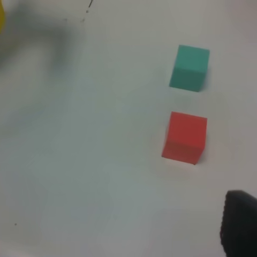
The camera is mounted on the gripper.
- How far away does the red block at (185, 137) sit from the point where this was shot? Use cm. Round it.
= 35
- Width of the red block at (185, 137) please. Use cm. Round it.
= 4
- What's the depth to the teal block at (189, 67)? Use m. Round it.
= 0.41
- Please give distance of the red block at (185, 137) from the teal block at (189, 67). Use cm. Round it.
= 11
